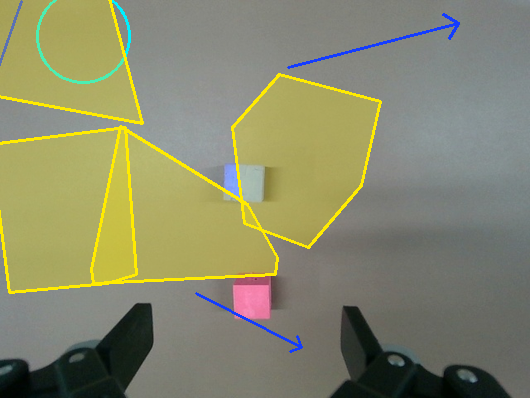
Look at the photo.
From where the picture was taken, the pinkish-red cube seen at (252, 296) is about 52.8 centimetres away.
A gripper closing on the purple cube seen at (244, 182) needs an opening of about 6.3 centimetres.
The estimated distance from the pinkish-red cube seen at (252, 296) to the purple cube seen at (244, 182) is 18.7 centimetres.
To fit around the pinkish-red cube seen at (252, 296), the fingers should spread 6.3 centimetres.
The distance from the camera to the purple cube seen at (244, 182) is 50.8 centimetres.
